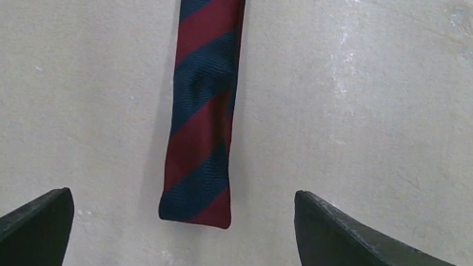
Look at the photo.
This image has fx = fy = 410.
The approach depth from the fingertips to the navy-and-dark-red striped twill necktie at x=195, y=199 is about 30 mm.
